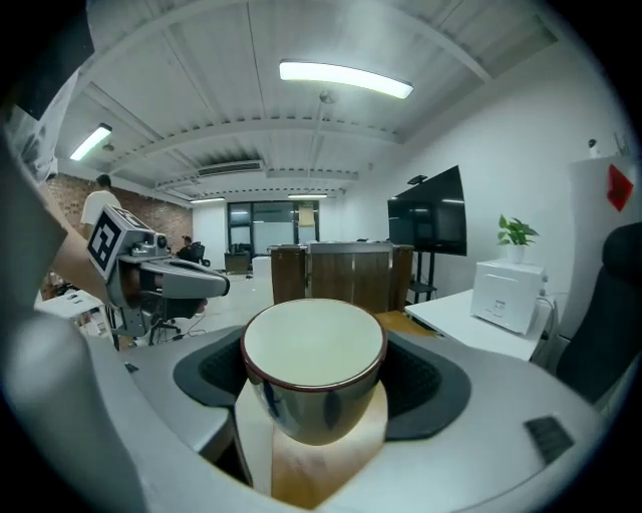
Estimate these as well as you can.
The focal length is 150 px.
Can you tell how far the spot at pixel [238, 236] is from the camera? approximately 534.0 cm
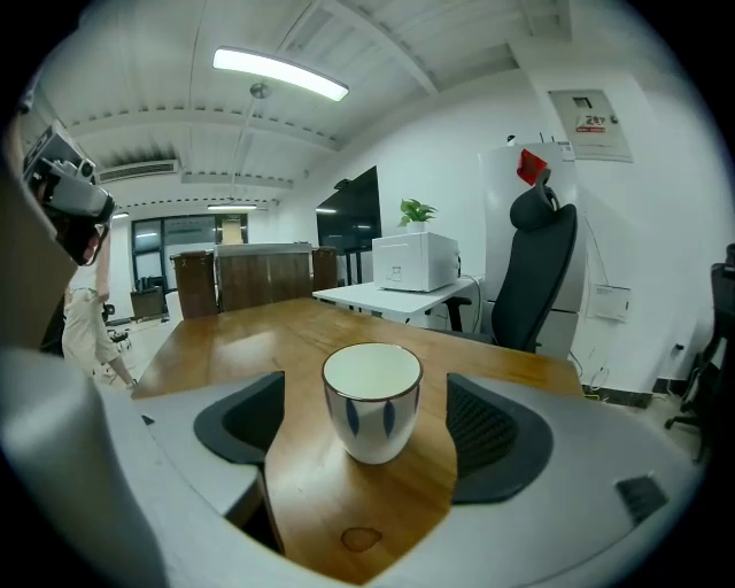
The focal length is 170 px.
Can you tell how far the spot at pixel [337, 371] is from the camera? approximately 12.2 cm
